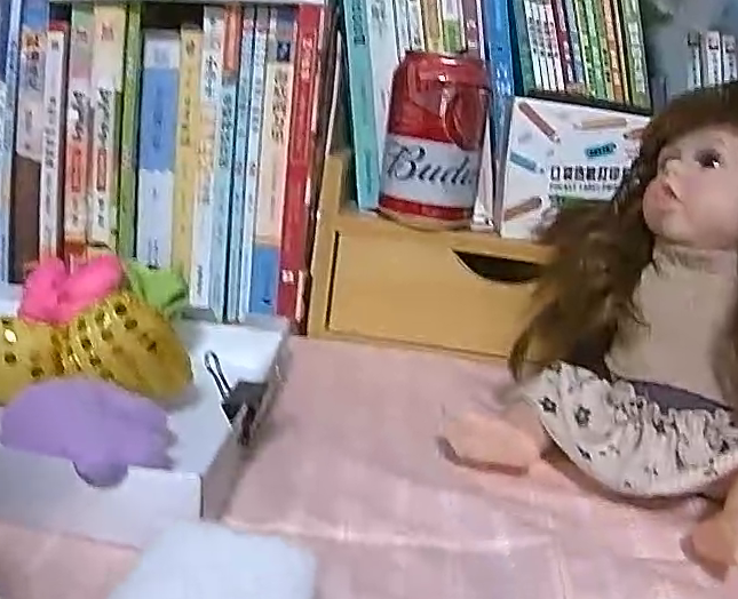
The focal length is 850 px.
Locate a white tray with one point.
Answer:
(12, 468)

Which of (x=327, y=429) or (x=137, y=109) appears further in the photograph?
(x=137, y=109)

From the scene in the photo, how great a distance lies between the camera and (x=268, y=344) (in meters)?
0.504

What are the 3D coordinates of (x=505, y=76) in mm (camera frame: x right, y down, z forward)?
(100, -164, 604)

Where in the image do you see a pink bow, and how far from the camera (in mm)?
(71,282), 404 mm

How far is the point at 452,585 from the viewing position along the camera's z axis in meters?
0.308

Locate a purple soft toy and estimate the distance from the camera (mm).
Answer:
[87,423], 322 mm

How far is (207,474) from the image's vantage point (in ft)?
0.987

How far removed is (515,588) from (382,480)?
95mm

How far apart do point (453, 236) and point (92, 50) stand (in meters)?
0.289

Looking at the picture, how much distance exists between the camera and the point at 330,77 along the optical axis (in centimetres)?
56.8

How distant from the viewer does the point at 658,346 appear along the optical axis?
417 millimetres

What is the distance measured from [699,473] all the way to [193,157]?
1.355 ft

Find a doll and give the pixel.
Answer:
(687, 327)

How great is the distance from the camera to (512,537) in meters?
0.347

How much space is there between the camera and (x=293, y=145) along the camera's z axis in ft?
1.903

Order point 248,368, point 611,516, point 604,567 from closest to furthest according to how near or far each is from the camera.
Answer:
point 604,567, point 611,516, point 248,368

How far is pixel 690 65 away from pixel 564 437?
302 millimetres

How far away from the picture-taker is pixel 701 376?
400mm

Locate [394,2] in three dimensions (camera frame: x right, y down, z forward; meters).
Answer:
(0.021, -0.214, 0.590)

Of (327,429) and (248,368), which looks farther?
(248,368)
